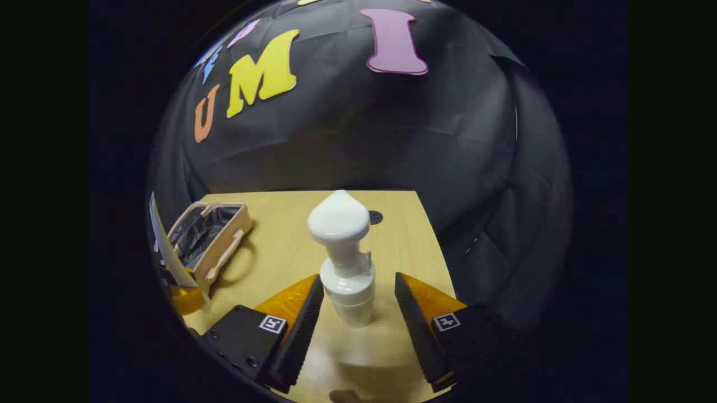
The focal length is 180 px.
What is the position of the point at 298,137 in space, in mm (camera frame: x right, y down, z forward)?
(-191, -301, 532)

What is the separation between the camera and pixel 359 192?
606 millimetres

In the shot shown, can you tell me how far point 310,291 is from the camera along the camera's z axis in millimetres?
122

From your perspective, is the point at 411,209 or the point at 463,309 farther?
the point at 411,209

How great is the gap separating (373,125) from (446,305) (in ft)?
1.817

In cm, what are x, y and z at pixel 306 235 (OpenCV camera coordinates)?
(-11.7, 4.7, 42.2)

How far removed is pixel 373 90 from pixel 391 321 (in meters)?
0.628

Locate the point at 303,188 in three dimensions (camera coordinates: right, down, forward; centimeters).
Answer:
(-19.9, -12.6, 66.3)

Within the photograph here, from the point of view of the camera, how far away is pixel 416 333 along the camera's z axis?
0.275ft

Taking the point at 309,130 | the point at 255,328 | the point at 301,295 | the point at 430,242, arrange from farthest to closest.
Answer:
the point at 309,130, the point at 430,242, the point at 301,295, the point at 255,328

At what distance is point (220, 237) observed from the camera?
0.322 meters

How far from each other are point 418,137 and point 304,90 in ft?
1.304

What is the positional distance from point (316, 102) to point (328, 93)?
0.159ft

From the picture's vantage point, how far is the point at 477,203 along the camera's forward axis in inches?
25.45

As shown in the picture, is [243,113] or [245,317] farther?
[243,113]

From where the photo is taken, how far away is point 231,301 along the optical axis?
0.841 feet

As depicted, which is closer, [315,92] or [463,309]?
[463,309]

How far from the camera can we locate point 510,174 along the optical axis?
1.712 feet

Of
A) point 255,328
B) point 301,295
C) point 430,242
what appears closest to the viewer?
point 255,328

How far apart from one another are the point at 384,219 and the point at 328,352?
0.366m

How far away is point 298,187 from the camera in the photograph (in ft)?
2.171

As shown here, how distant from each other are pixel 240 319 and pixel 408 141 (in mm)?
608

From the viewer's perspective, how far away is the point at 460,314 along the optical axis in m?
0.074
